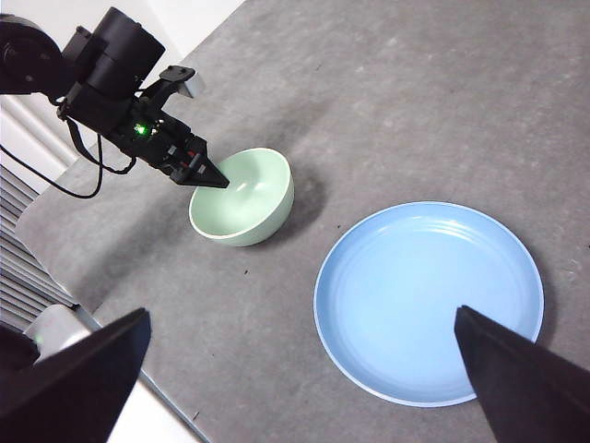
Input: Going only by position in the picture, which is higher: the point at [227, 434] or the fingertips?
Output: The fingertips
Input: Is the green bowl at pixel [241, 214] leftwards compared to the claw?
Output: Yes
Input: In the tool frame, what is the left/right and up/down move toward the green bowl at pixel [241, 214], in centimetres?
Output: 7.9 centimetres to the left, 11.5 centimetres down
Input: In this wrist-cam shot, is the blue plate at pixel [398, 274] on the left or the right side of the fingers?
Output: Right
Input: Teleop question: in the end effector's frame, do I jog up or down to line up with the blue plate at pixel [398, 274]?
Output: Down
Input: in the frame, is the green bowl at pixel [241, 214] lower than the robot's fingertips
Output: No
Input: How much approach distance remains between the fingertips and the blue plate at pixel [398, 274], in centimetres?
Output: Roughly 26.2 centimetres
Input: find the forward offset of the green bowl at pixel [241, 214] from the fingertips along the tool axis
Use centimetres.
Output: Roughly 39.7 centimetres
